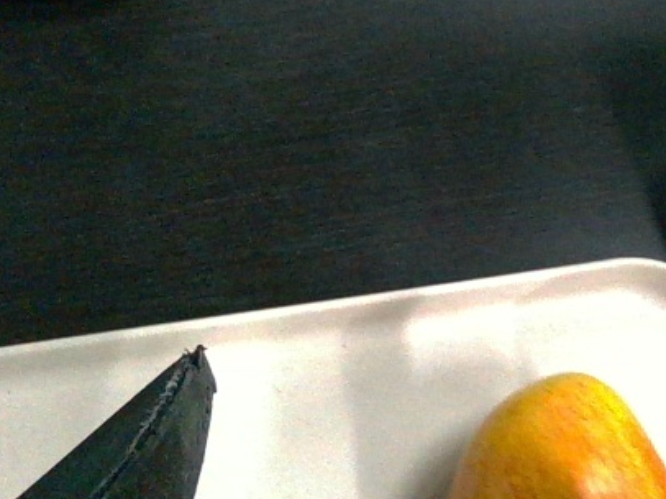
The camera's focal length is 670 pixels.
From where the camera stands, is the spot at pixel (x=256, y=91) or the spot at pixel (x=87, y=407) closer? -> the spot at pixel (x=87, y=407)
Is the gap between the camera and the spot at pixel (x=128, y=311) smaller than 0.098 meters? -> no
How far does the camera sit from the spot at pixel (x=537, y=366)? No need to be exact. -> 0.19 meters
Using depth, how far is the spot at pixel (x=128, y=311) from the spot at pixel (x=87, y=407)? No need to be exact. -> 0.03 meters
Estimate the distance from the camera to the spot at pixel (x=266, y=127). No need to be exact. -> 0.25 meters
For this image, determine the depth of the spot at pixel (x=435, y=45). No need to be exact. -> 0.27 meters
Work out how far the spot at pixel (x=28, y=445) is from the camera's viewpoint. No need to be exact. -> 0.20 meters
